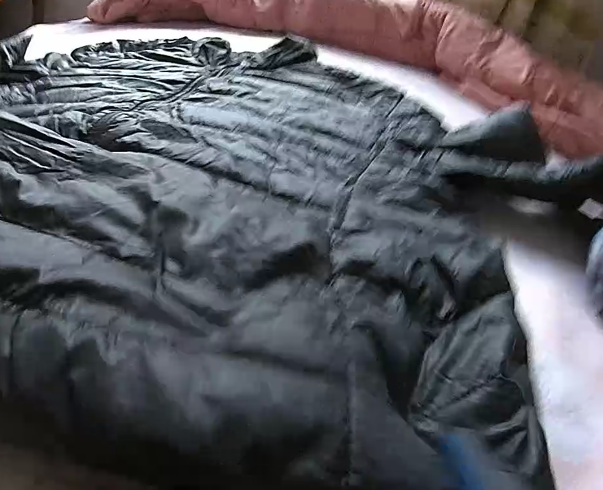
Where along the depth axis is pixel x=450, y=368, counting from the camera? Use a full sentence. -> Seen from the camera, pixel x=450, y=368 lies at a depth of 14.8 centimetres.
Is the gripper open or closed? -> Can't tell from this view
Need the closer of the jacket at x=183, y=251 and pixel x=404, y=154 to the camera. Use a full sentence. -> Of the jacket at x=183, y=251 and pixel x=404, y=154, the camera is closer to the jacket at x=183, y=251.
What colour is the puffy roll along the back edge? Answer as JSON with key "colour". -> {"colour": "pink"}
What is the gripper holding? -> No held object can be made out in the photo.
